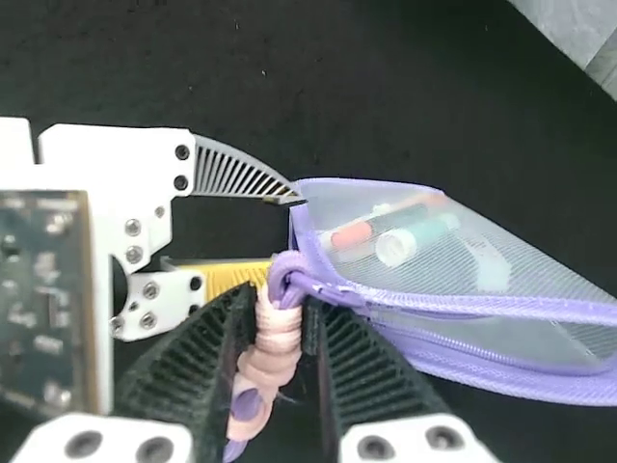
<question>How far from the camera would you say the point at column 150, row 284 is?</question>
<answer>153 mm from the camera.</answer>
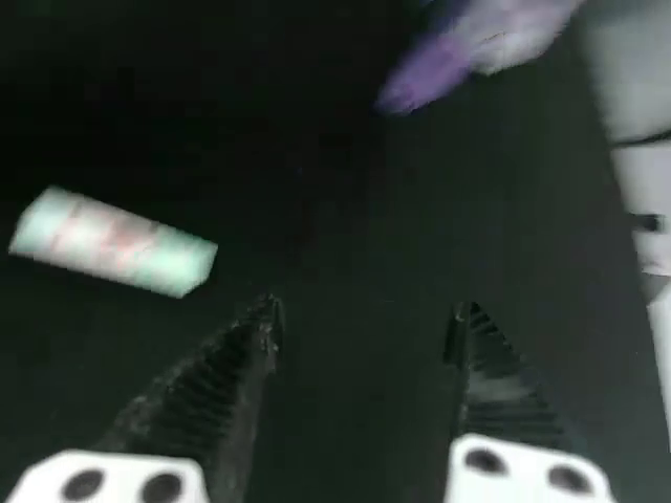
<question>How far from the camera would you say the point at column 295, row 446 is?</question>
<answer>222 mm from the camera.</answer>
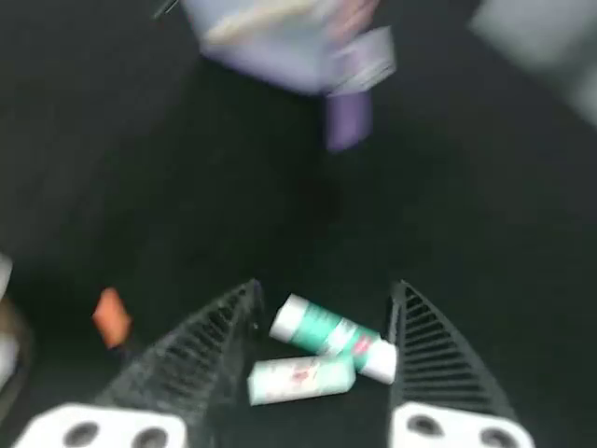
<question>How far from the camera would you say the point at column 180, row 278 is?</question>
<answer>275 mm from the camera.</answer>
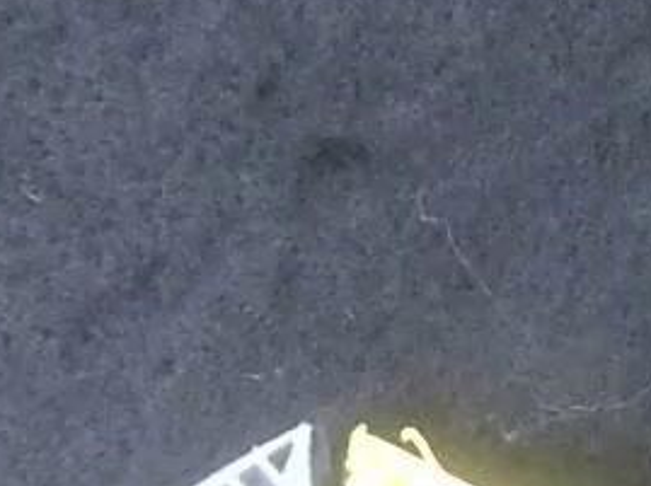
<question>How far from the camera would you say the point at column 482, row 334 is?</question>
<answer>143 mm from the camera.</answer>
